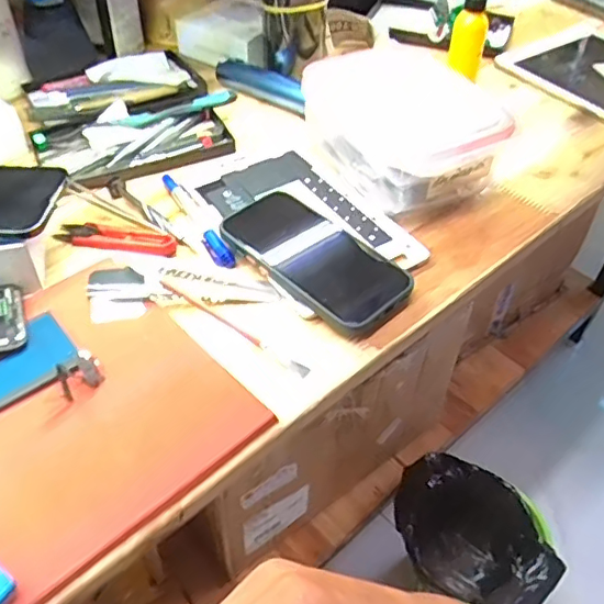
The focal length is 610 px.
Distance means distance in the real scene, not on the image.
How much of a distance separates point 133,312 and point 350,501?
62.3 cm

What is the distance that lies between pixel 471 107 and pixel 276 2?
24.1cm

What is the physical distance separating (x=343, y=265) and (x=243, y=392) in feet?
0.411

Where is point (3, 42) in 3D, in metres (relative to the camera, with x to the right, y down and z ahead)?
(-0.284, -0.248, 0.585)

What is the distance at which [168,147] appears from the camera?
56.7 centimetres

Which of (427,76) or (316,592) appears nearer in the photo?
(316,592)

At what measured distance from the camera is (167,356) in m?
0.404

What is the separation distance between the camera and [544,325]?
3.789 feet

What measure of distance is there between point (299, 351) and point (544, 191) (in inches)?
12.85

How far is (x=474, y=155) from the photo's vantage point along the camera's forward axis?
49.1 cm

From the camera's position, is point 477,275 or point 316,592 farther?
point 477,275

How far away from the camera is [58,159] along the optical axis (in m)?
0.554

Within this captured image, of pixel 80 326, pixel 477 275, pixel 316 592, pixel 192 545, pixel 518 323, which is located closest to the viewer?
pixel 316 592

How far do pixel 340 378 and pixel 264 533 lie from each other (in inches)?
19.77

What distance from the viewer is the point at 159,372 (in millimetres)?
395

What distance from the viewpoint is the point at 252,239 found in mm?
475

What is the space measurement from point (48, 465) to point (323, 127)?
0.363 metres

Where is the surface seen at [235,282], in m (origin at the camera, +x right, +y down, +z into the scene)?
(-0.050, -0.014, 0.461)

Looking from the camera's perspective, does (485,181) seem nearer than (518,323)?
Yes

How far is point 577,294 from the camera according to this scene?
118.4 cm

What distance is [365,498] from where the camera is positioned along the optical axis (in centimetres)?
95.2

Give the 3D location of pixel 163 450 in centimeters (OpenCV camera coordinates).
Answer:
(-8.2, 8.8, 36.2)

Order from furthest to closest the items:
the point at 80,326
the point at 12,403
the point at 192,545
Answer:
the point at 192,545
the point at 80,326
the point at 12,403
